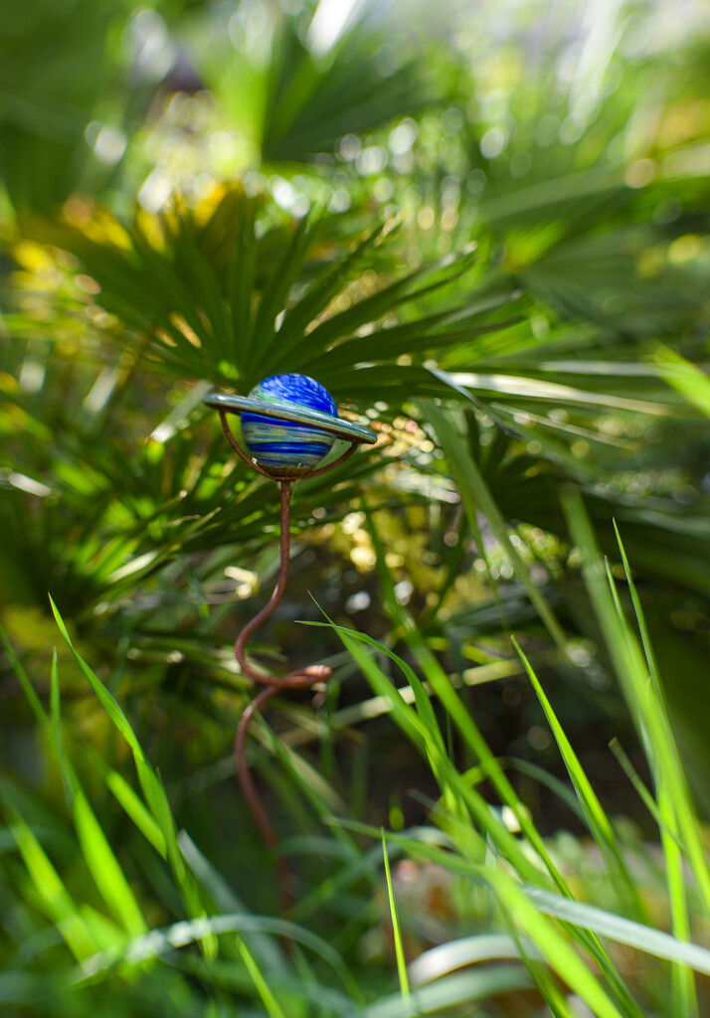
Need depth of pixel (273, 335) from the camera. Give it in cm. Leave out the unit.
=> 35.3
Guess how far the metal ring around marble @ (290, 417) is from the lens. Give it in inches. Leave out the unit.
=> 10.3
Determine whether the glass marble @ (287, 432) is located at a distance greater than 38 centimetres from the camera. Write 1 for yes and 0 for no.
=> 0
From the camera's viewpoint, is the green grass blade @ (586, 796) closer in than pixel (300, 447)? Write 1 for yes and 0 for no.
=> 1
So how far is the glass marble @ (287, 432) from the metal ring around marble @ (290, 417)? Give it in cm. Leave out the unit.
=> 1.0
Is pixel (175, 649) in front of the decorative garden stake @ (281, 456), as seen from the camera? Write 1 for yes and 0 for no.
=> 0
